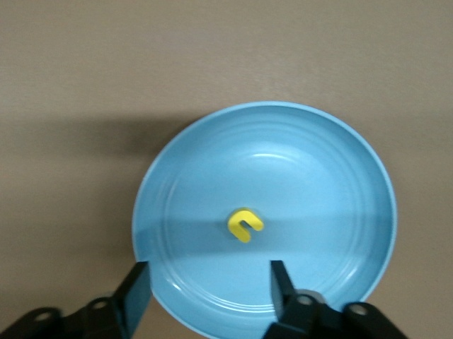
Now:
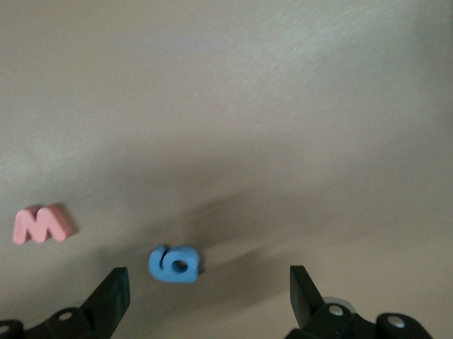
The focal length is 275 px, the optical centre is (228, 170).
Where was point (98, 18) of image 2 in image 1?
out of view
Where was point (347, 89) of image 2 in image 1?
[40, 224]
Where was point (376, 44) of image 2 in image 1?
[68, 202]
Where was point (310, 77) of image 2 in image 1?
[13, 206]
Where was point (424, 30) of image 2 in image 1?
[105, 207]
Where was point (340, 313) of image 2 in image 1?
on the gripper
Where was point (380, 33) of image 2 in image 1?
[72, 196]
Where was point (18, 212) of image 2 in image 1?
out of view
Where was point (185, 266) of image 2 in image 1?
out of view
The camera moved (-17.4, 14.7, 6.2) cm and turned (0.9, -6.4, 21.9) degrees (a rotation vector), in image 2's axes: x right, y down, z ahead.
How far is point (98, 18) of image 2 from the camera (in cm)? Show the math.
Same point in image 1: out of view, so can't triangulate
Estimated depth ≈ 16.2 cm
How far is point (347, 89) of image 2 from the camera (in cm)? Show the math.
Same point in image 1: (40, 224)
Lens distortion: small
Without the rotation = (40, 224) rotated by (-0.9, 6.4, -21.9) degrees = (112, 282)
Parallax in x = 112 − 347 = -235 px
Pixels from centre = 112 − 228 = -116 px
Depth = (focal length × move right − pixels from centre × move ahead) / parallax = (275 × (-17.4) − (-116) × 6.2) / (-235) = (-4785 − (-719.2)) / (-235) = -4065.8 / (-235) = 17.3 cm
